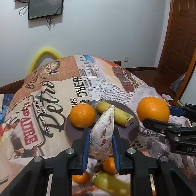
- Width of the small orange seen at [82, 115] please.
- 66 millimetres
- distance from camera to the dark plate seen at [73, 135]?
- 246 millimetres
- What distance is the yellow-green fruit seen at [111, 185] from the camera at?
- 149 millimetres
